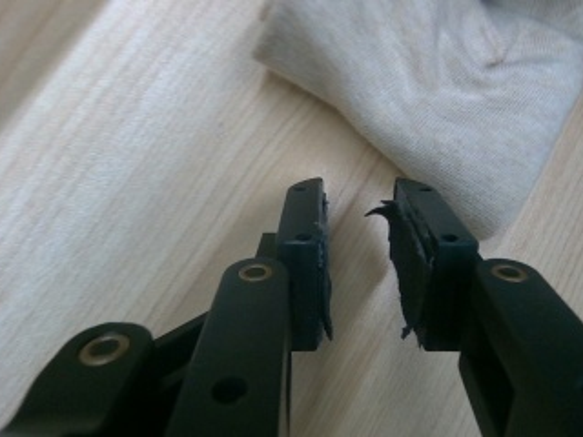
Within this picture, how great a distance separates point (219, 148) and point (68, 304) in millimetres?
57

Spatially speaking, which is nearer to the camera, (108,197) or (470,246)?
(470,246)

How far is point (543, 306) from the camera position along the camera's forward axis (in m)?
0.06

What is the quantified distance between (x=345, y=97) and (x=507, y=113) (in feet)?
0.15

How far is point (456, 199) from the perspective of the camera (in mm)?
99

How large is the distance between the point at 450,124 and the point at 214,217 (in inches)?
2.75

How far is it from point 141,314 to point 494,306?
0.09 metres

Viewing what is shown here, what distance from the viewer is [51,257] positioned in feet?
0.35

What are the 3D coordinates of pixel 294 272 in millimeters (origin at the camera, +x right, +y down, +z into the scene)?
(1, 10, 74)

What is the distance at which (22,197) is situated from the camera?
0.11 metres

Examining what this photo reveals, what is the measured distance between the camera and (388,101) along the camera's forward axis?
10.3 cm

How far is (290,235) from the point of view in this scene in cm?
7.5

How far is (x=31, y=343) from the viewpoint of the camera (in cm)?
10.6

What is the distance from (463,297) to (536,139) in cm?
6.1

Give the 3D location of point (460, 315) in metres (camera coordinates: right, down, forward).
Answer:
(0.033, 0.019, 0.074)

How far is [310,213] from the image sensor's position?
81mm

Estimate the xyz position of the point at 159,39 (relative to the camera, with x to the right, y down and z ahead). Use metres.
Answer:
(-0.037, -0.051, 0.116)

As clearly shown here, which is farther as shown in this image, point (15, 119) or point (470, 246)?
point (15, 119)

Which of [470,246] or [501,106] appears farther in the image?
[501,106]

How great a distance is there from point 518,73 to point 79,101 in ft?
0.40

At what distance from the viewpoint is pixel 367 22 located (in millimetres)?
101
